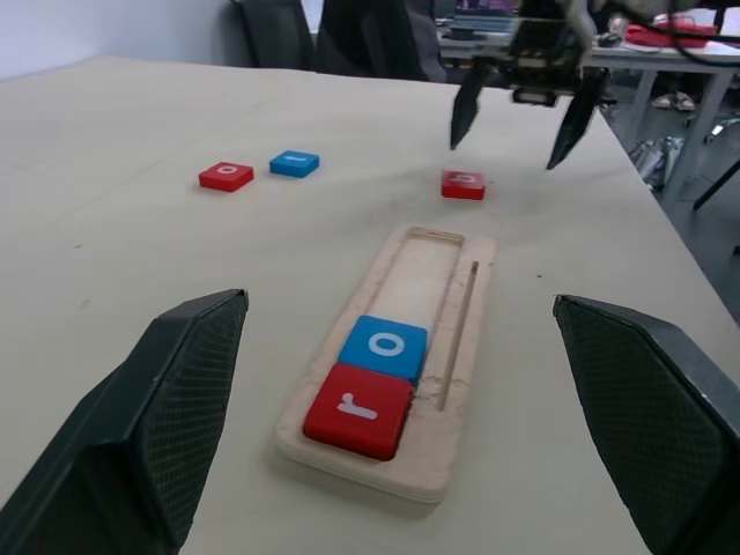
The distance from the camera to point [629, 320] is 8 cm.
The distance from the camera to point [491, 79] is 34 cm.
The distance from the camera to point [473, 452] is 17 cm.
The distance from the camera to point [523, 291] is 26 cm.
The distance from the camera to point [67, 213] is 31 cm.
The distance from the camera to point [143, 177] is 37 cm.
